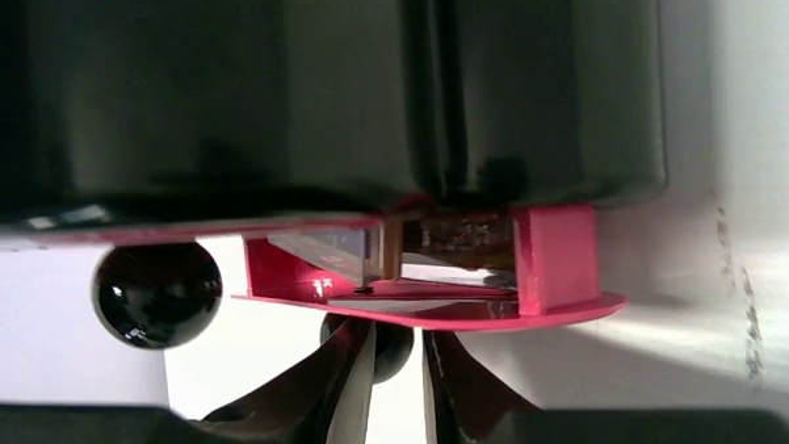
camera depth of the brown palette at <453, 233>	0.113 m
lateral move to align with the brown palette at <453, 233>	0.014 m right
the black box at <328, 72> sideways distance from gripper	0.005 m left
